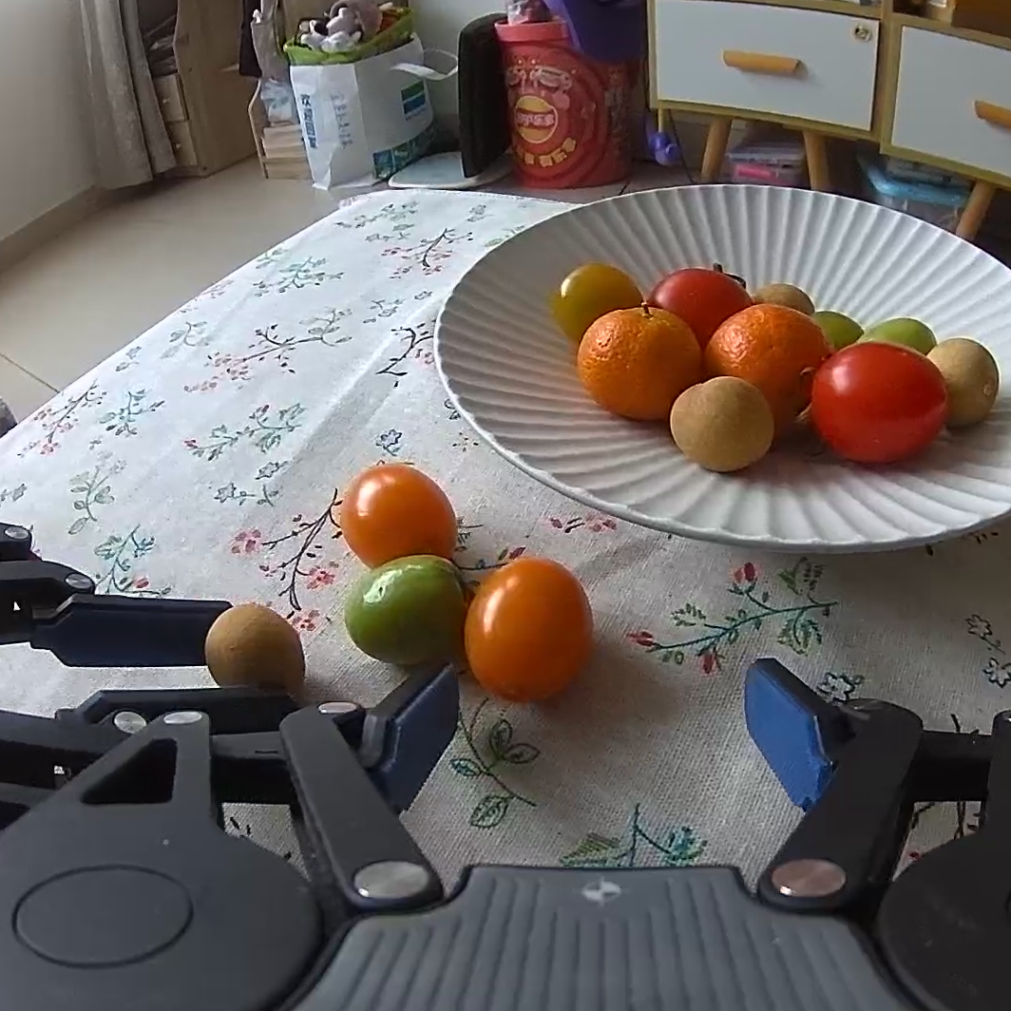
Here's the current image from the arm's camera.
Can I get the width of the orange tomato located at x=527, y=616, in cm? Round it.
3
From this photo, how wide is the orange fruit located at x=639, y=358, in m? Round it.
0.04
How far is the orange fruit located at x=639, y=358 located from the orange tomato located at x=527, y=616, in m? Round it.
0.08
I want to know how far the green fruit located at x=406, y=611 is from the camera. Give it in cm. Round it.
16
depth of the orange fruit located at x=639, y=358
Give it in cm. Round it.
19
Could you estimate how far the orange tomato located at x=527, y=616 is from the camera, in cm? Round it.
16
